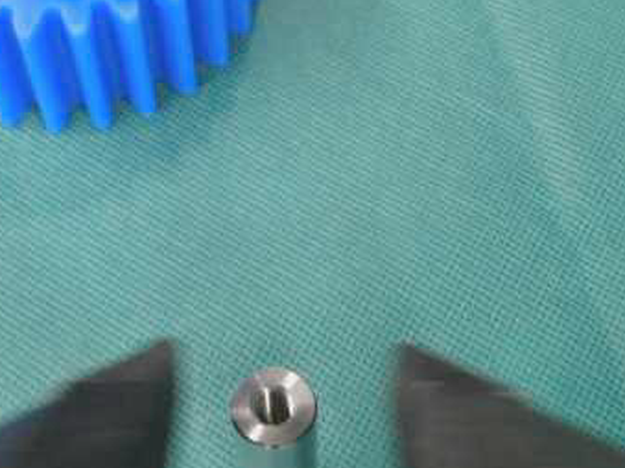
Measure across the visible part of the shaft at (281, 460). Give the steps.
Actual size ≈ 1.0 cm
Edge pixels: (242, 460), (314, 460)
Size in the image = 314 − 242 = 72 px
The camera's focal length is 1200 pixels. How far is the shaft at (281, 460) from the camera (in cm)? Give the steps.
Depth = focal length × actual size ÷ size in the image = 1200 × 1.0 ÷ 72 = 16.7 cm
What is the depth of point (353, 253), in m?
0.23
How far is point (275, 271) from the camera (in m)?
0.22
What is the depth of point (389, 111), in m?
0.24
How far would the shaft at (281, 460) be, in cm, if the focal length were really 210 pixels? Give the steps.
Depth = focal length × actual size ÷ size in the image = 210 × 1.0 ÷ 72 = 2.9 cm
